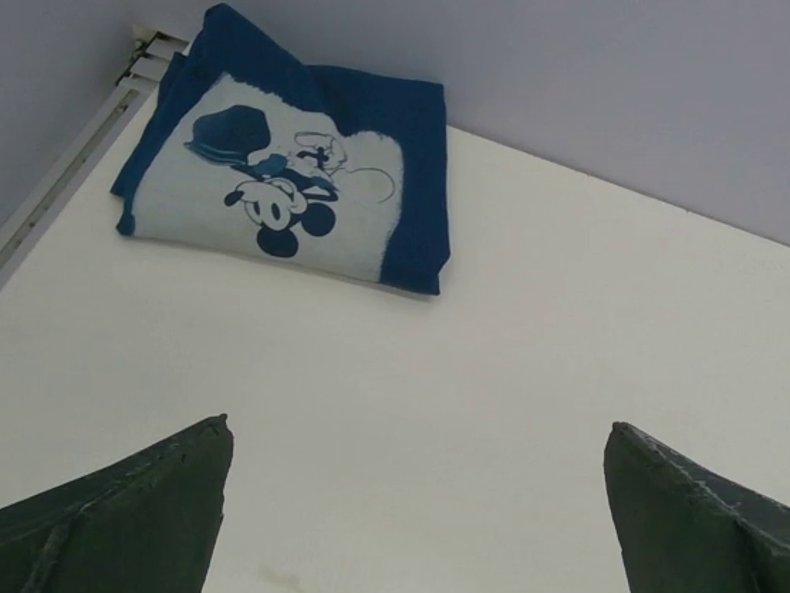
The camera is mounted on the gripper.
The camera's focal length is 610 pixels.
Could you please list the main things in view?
Folded blue cloth with a cartoon mouse print, white table, two dark gripper fingers, pale wall
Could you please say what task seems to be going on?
The gripper seems to be folding or handling a garment on a table.
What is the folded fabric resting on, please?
The white tabletop
From fingertips to the folded navy tee @ column 296, row 187, what's the distance? Measure in metres.
0.34
